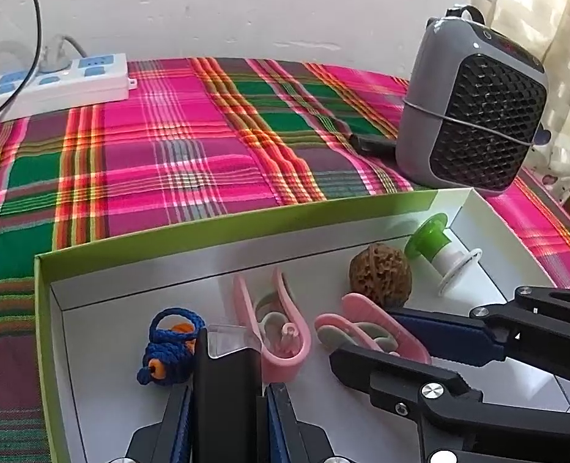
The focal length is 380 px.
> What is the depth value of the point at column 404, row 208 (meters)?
0.200 m
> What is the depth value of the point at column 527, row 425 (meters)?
0.076 m
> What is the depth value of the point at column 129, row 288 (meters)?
0.146 m
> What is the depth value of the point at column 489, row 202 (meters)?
0.294 m
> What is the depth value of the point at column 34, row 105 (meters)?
0.257 m
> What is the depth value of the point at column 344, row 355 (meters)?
0.135 m
